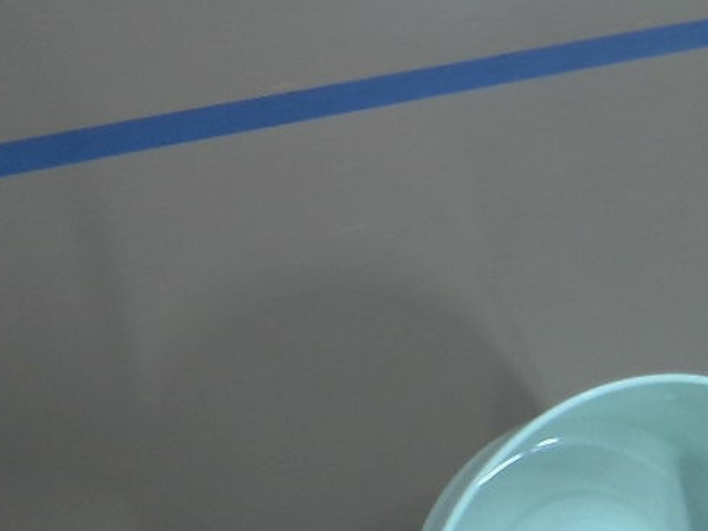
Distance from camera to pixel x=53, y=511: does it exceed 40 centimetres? No.
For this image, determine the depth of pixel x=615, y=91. 25.4 centimetres.
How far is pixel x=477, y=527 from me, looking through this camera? 20.8 centimetres.
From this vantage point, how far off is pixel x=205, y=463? 22.4 centimetres.
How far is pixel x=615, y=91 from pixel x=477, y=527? 15.3 centimetres.
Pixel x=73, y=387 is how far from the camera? 22.0 centimetres.
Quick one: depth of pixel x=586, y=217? 25.0 centimetres.
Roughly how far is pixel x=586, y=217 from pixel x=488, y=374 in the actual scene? 6.3 centimetres.
